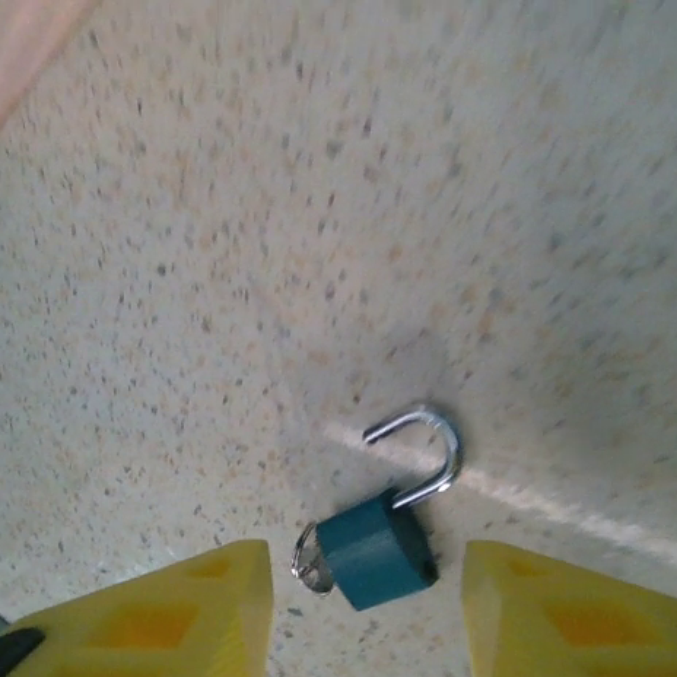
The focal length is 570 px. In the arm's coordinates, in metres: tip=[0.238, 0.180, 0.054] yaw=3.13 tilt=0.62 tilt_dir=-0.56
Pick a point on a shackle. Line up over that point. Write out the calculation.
Shackle: at (453, 458)
Going straight down, the gripper lands at: (469, 478)
Gap right in the image ≈ -0.003 m
Gap up in the image ≈ 0.004 m
Image right, in the arm's axes = (cos(yaw), sin(yaw)) = (cos(3.13), sin(3.13)) = (-1.000, 0.012)
Image up, in the arm's axes = (-sin(yaw), cos(yaw)) = (-0.012, -1.000)
Move = gap right × image right + gap up × image up = -0.003 × (-1.000, 0.012) + 0.004 × (-0.012, -1.000) = (0.003, -0.004) m
Goal = tip + move = (0.238, 0.180) + (0.003, -0.004) = (0.241, 0.176) m
Length of the move = √(0.003² + (-0.004)²) = 0.005 m
Lined up already (within 0.02 m)? 0.005 < 0.02, so yes
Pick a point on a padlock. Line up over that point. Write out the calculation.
Padlock: at (378, 555)
Going straight down, the gripper lands at: (469, 478)
Gap right in the image ≈ -0.018 m
Gap up in the image ≈ -0.019 m
Image right, in the arm's axes = (cos(yaw), sin(yaw)) = (cos(3.13), sin(3.13)) = (-1.000, 0.012)
Image up, in the arm's axes = (-sin(yaw), cos(yaw)) = (-0.012, -1.000)
Move = gap right × image right + gap up × image up = -0.018 × (-1.000, 0.012) + (-0.019) × (-0.012, -1.000) = (0.018, 0.019) m
Goal = tip + move = (0.238, 0.180) + (0.018, 0.019) = (0.256, 0.199) m
Length of the move = √(0.018² + 0.019²) = 0.026 m
Lined up already (within 0.02 m)? 0.026 ≥ 0.02, so no
